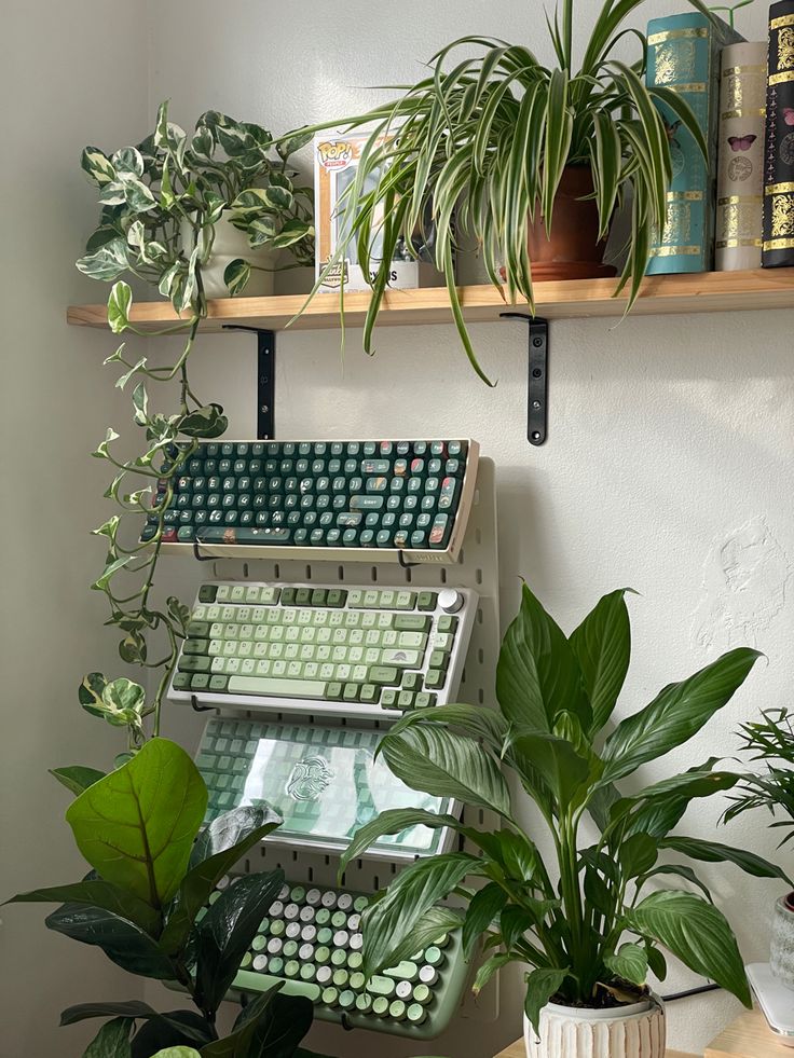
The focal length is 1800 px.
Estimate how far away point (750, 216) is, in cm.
173.8
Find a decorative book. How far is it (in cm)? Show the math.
Pixel: (692, 173)
Opposite edges: (685, 270), (689, 13)
Apparent size = sqrt((689 - 685)^2 + (270 - 13)^2) = 257 px
True size ≈ 24.8 cm
Depth = focal length * true size / apparent size = 1800 * 24.8 / 257 = 173.7 cm
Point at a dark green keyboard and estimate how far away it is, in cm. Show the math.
Pixel: (323, 497)
Opposite edges: (154, 504), (471, 494)
Apparent size = sqrt((471 - 154)^2 + (504 - 494)^2) = 317 px
True size ≈ 35.4 cm
Depth = focal length * true size / apparent size = 1800 * 35.4 / 317 = 201.0 cm
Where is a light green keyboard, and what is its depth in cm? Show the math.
Pixel: (325, 648)
Opposite edges: (182, 650), (467, 644)
Apparent size = sqrt((467 - 182)^2 + (650 - 644)^2) = 285 px
True size ≈ 32.0 cm
Depth = focal length * true size / apparent size = 1800 * 32.0 / 285 = 202.1 cm
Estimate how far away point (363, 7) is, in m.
2.08
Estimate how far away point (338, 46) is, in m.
2.09
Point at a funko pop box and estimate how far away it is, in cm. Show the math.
Pixel: (336, 220)
Opposite edges: (314, 140), (394, 287)
Apparent size = sqrt((394 - 314)^2 + (287 - 140)^2) = 167 px
True size ≈ 18.4 cm
Depth = focal length * true size / apparent size = 1800 * 18.4 / 167 = 198.3 cm
